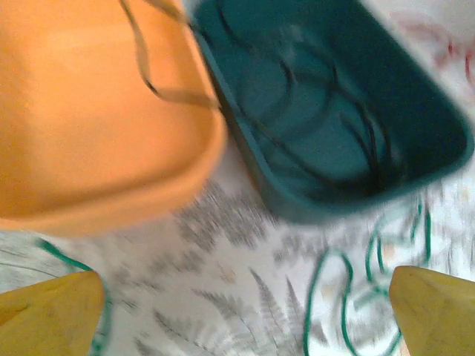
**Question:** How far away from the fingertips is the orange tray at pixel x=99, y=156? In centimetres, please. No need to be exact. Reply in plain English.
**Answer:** roughly 20 cm

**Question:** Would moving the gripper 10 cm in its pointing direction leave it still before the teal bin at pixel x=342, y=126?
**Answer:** Yes

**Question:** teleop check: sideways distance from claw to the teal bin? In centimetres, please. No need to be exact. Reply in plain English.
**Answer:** Something like 10 cm to the right.

